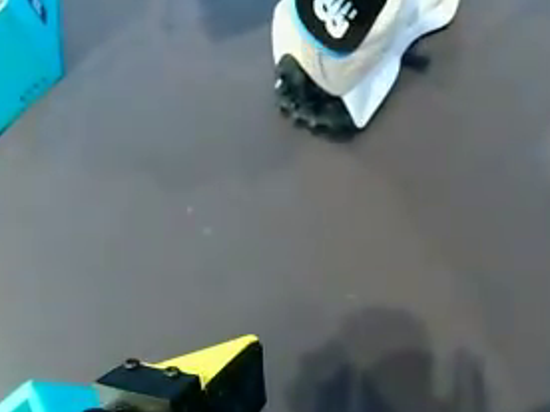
Checking pixel (226, 156) against pixel (206, 309), the farther from the camera turns out to be pixel (226, 156).
Of pixel (319, 251) and pixel (427, 347), the more remote from the camera is pixel (319, 251).
Pixel (124, 307) and pixel (232, 383) sit about 28.5 centimetres from each other.
Of the two, pixel (232, 383) and pixel (124, 307), the farther is pixel (124, 307).
Pixel (130, 307) sits 34.3 centimetres from the camera.
